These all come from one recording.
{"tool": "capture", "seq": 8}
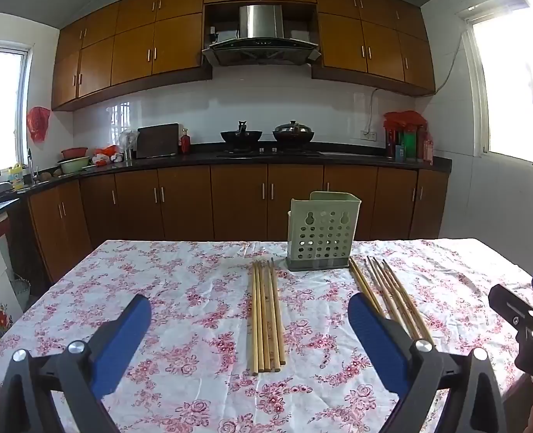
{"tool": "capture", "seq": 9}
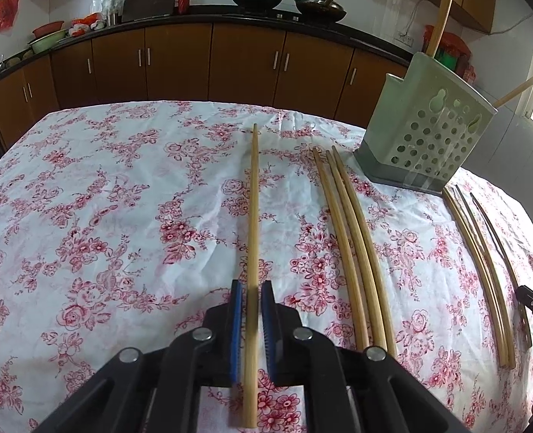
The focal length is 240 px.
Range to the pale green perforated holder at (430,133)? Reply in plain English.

Measured from the camera, the pale green perforated holder at (430,133) is 0.19 meters away.

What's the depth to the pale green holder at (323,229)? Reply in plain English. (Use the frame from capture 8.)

The pale green holder at (323,229) is at a depth of 0.44 meters.

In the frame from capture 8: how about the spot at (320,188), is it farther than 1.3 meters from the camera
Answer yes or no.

yes

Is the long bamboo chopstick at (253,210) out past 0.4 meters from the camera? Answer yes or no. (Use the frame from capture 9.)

no

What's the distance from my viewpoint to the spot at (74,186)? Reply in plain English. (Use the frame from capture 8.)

The spot at (74,186) is at a depth of 1.46 meters.

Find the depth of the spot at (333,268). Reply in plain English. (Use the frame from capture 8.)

The spot at (333,268) lies at roughly 0.47 meters from the camera.

